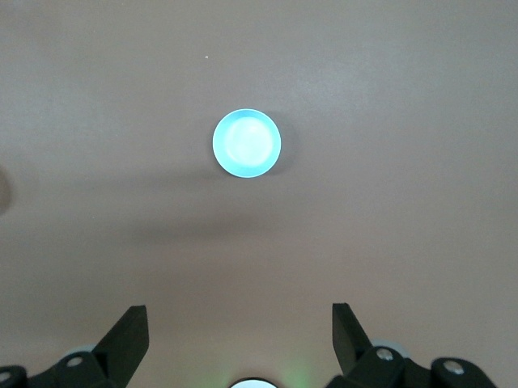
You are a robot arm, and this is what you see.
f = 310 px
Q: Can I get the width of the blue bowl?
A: 127 millimeters
